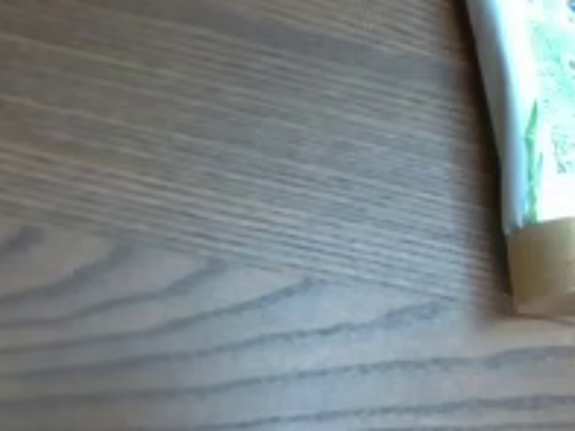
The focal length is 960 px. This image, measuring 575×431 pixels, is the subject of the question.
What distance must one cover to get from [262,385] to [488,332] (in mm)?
83

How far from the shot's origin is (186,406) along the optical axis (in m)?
0.33

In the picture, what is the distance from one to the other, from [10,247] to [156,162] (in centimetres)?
5.5

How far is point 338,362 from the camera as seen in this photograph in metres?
0.34

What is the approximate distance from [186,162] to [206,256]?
34mm

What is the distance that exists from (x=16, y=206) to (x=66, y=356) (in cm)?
5.3

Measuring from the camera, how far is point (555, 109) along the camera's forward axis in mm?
315

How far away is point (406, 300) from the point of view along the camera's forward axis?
34.1 centimetres

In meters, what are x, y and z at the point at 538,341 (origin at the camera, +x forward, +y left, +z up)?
(0.342, -0.093, -0.047)

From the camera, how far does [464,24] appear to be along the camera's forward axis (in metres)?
0.37

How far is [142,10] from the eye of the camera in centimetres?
35.5

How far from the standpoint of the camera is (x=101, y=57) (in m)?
0.35

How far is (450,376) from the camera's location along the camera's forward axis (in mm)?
337

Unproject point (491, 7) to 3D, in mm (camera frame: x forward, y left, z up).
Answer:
(329, -72, 74)

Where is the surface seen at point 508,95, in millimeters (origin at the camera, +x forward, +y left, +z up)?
(321, -77, 41)

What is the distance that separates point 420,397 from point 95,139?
0.472ft

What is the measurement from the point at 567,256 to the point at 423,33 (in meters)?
0.11

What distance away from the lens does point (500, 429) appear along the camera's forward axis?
334mm
